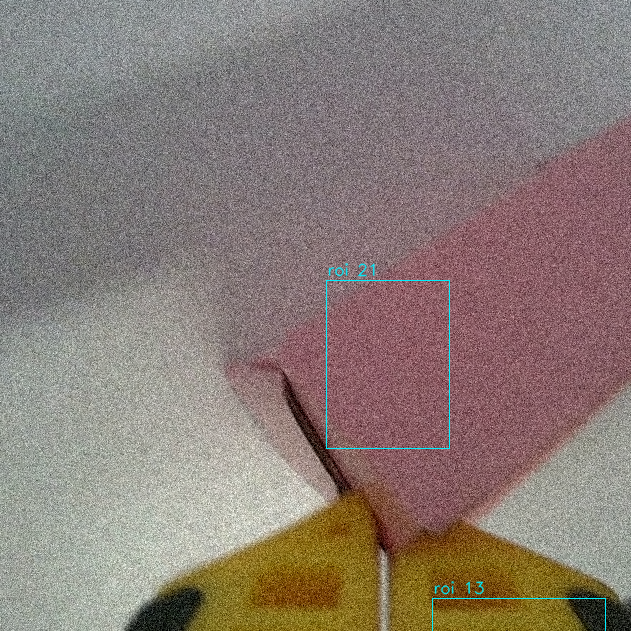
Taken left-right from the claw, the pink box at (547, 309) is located 1.0 in right.
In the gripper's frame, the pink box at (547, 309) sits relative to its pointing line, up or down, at 1.3 in up.
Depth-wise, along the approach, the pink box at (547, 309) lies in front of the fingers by 0.6 in.
